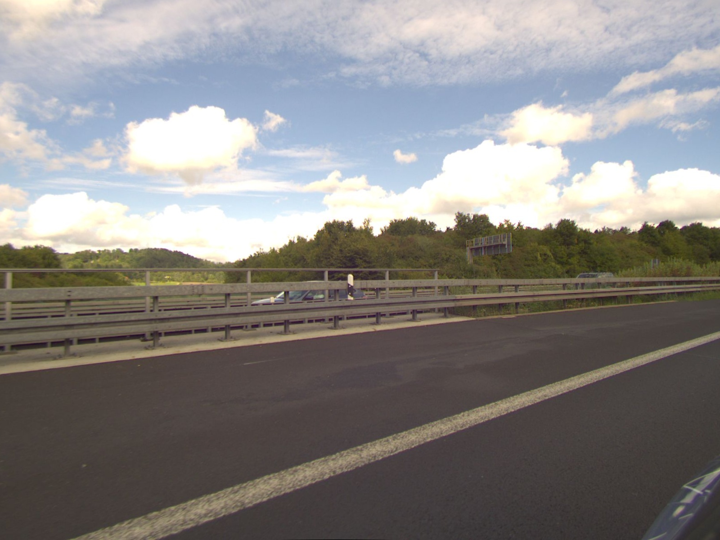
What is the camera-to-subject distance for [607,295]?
1902 cm

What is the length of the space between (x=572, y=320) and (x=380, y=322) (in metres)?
5.57

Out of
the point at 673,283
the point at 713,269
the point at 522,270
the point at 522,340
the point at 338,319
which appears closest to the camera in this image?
the point at 522,340

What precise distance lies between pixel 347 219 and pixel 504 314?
53.9 meters

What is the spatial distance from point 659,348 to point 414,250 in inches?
2417

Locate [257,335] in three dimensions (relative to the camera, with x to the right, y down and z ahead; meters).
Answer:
(-2.04, 1.25, 8.74)

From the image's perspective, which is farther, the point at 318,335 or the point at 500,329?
the point at 500,329

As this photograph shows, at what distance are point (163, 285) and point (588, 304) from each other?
632 inches

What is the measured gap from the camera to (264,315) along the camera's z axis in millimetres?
8516

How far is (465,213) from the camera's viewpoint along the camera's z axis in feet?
265

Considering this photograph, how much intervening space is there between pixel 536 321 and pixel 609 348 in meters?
3.84

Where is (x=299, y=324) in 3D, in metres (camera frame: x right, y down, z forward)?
(-1.42, 1.23, 10.48)

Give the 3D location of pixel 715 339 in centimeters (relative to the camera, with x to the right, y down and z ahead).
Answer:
(722, 137, 949)

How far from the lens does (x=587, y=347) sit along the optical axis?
328 inches

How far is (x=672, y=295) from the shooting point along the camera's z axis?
22.8m

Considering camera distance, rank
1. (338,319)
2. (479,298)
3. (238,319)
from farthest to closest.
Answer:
(479,298) → (338,319) → (238,319)

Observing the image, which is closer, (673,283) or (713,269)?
(673,283)

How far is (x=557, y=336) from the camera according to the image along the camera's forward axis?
379 inches

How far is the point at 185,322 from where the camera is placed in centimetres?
752

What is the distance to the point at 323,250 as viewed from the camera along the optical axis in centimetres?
3595

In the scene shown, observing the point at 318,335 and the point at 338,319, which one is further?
the point at 338,319

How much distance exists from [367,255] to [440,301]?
70.0 ft

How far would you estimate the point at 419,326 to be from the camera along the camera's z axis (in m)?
10.7
